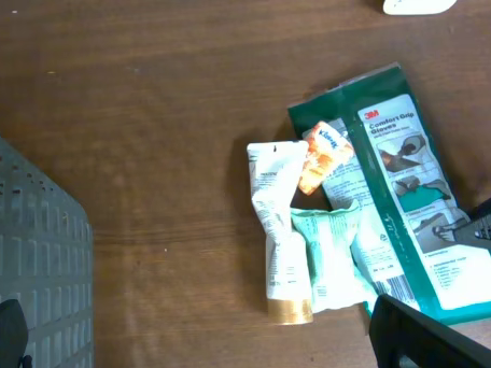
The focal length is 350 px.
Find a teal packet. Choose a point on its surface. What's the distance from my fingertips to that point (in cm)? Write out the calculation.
Where the fingertips would meet: at (197, 317), depth: about 9.5 cm
Teal packet: at (439, 274), depth: about 38.5 cm
Ahead = object depth - fingertip depth = 38.5 - 9.5 = 29.0 cm
Right of the fingertips: about 26.7 cm
Down from the fingertips: about 5.6 cm
Total distance = sqrt(ahead^2 + right^2 + down^2) = sqrt(29.0^2 + 26.7^2 + 5.6^2) = 39.8 cm
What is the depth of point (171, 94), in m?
0.482
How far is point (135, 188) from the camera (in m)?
0.458
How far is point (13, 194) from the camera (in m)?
0.243
